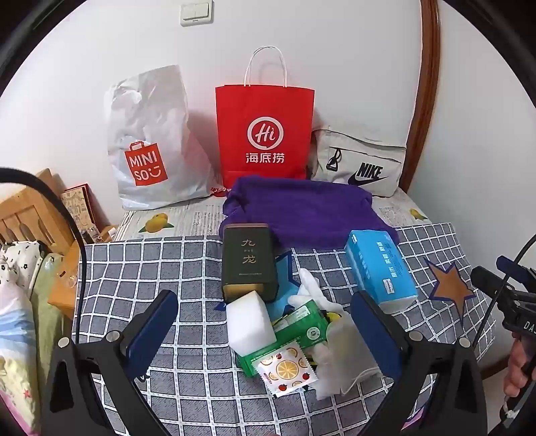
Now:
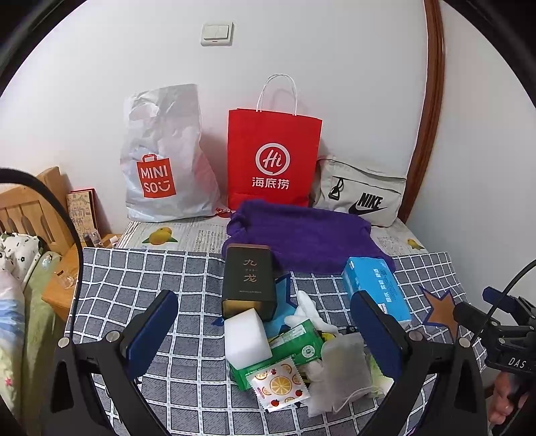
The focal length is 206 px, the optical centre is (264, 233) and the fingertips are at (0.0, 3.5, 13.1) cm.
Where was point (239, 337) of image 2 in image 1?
[242, 323]
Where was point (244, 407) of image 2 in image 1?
[251, 394]
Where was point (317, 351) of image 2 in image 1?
[322, 333]
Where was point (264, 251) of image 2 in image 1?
[263, 229]
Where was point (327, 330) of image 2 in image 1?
[332, 309]
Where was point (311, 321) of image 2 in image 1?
[314, 301]
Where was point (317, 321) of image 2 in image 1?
[321, 300]
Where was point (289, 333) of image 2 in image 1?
[292, 315]
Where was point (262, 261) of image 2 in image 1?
[261, 241]
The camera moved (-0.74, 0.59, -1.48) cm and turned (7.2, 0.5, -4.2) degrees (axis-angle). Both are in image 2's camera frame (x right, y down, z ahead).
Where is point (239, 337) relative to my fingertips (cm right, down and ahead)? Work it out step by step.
Same point in image 1: (242, 323)
Lens distortion: too large to triangulate
Depth by eye ≈ 23.2 cm
Right of the camera ≈ -3.1 cm
Down from the camera ≈ 13.0 cm
From the fingertips = (right, down, depth) - fingertips = (-3.1, 13.0, 23.2) - (0.0, 3.5, 13.1) = (-3.1, 9.5, 10.1) cm
Would closing now pinch that exact spot? no
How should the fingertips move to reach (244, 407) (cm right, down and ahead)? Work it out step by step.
Same point in image 1: (251, 394)
Lens distortion: too large to triangulate
Depth by eye ≈ 18.7 cm
Right of the camera ≈ -2.5 cm
Down from the camera ≈ 21.6 cm
From the fingertips = (right, down, depth) - fingertips = (-2.5, 21.6, 18.7) - (0.0, 3.5, 13.1) = (-2.5, 18.1, 5.6) cm
Would closing now pinch that exact spot? no
